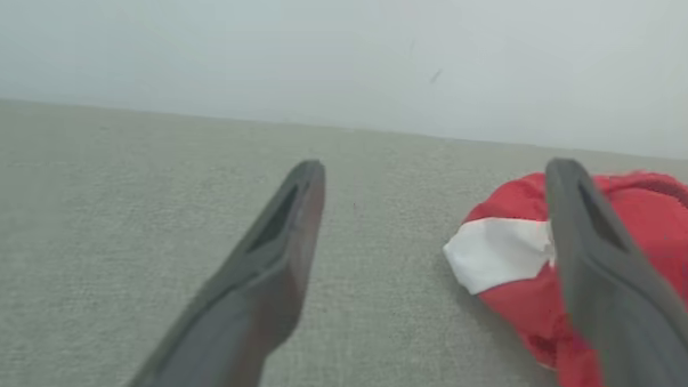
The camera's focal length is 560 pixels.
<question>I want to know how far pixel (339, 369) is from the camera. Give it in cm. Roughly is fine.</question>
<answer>It's about 24 centimetres away.</answer>
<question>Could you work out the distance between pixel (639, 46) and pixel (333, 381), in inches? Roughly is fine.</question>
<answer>That's roughly 23 inches.</answer>
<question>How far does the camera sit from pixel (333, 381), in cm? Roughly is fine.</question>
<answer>The depth is 23 centimetres.</answer>
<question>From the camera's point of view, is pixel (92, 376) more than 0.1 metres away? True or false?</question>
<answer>True</answer>
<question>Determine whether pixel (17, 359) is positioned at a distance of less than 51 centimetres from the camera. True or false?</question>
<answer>True</answer>
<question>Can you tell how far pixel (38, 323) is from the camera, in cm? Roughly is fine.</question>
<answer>24 centimetres or so.</answer>
